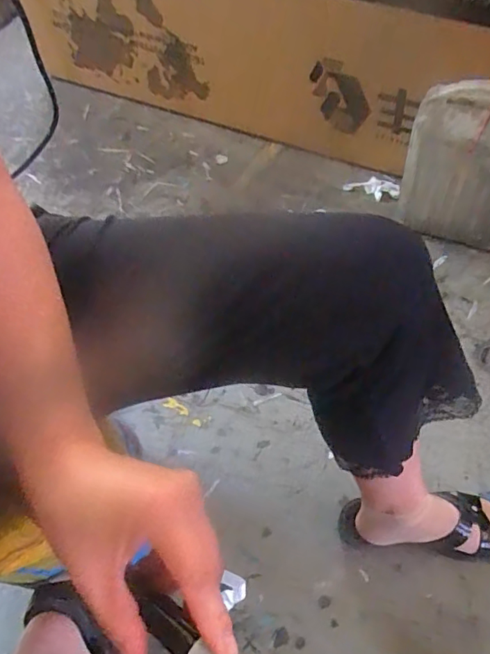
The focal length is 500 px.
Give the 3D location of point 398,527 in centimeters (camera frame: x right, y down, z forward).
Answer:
(19.2, 25.0, 58.2)

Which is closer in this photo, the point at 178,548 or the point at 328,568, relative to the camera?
the point at 178,548

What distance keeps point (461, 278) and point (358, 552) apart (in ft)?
1.70

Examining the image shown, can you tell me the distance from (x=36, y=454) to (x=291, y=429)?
1.770 feet

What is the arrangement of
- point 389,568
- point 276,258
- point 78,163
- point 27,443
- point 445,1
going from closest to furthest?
point 27,443
point 276,258
point 389,568
point 445,1
point 78,163

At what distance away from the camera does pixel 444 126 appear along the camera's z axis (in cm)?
77.8

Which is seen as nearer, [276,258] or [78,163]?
[276,258]

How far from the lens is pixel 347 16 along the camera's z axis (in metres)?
0.85

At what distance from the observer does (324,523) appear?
69.6 cm

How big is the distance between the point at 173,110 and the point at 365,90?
48.1 cm

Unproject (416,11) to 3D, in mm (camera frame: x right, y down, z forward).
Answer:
(271, -481, 794)

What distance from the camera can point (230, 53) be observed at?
103.7cm

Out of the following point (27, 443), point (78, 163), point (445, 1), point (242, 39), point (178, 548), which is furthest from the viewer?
point (78, 163)

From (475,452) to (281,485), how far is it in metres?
0.30

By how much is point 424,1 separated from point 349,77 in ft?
0.57

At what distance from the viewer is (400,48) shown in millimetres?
839

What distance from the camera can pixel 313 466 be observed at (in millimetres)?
744

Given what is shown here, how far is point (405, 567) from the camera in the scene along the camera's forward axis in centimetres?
64.4

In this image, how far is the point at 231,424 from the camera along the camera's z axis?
79.9cm

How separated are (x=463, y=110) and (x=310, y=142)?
0.39 meters

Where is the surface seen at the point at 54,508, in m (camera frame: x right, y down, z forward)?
(-0.099, 0.098, 0.268)

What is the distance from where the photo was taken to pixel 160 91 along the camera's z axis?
3.919 ft

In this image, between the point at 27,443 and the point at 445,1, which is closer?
the point at 27,443
